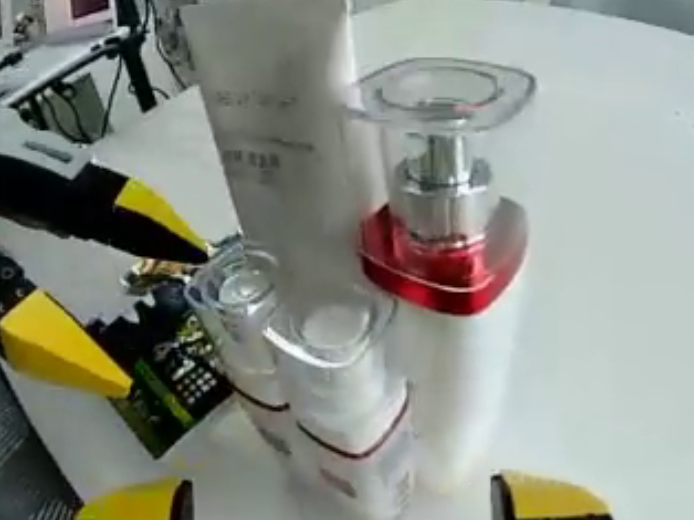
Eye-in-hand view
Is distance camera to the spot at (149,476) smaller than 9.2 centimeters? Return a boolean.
False

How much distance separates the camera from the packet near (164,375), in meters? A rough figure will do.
Looks like 0.25 meters.

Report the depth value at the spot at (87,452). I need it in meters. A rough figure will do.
Roughly 0.21 meters.

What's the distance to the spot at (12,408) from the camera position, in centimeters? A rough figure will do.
I'd estimate 25 centimeters.

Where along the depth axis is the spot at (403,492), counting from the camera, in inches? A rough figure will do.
The spot at (403,492) sits about 6 inches away.

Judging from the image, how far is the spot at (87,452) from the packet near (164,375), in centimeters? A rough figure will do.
It's about 7 centimeters.

